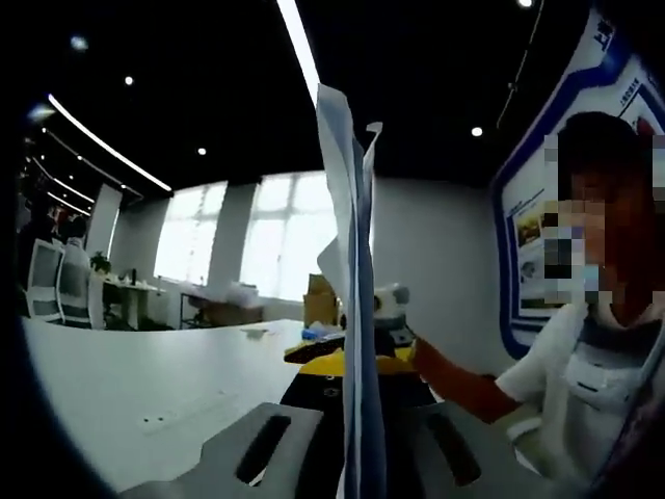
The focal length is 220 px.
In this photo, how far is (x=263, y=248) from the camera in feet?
9.13

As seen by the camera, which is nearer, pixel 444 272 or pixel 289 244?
pixel 444 272

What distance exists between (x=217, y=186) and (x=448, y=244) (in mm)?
3750

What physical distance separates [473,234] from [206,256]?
381.7 centimetres

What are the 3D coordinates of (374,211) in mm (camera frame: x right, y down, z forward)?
(277, -479, 2699)

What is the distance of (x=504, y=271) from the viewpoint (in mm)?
2017

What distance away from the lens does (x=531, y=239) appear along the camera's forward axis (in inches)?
59.34

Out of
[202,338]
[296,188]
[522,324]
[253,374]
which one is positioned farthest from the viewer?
[296,188]

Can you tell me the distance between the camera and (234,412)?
1.004 ft

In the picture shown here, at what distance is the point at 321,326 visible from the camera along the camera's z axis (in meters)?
1.24

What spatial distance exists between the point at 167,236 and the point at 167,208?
2.321 feet

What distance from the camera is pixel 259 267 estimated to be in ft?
8.92

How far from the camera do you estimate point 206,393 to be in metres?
0.34

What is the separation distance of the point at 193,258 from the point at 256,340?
2.87 metres

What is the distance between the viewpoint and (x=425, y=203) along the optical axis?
261.4 cm

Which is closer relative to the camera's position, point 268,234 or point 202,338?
point 202,338

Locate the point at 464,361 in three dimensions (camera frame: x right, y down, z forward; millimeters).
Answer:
(1304, 1288, 2057)

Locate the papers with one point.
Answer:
(352, 259)
